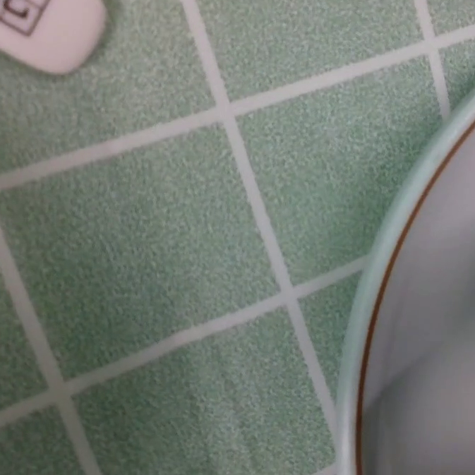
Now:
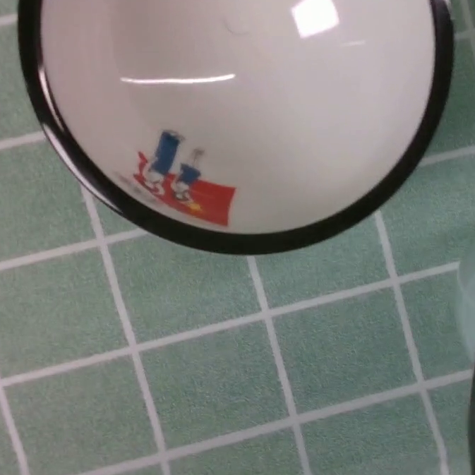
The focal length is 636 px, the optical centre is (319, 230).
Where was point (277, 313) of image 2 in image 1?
out of view
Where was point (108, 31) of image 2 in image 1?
out of view
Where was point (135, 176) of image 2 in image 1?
out of view
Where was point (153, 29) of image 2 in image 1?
out of view
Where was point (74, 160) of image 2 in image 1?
out of view
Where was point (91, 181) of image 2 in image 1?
out of view
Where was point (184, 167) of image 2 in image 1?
out of view
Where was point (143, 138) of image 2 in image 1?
out of view
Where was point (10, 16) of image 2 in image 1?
out of view
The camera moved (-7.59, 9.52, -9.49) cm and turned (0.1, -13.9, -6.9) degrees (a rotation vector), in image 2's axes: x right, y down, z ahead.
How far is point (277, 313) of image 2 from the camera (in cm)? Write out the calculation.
In image 1: out of view, so can't triangulate
Estimated depth ≈ 22.7 cm
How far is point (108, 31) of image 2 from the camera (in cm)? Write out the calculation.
In image 1: out of view, so can't triangulate
Estimated depth ≈ 17.7 cm
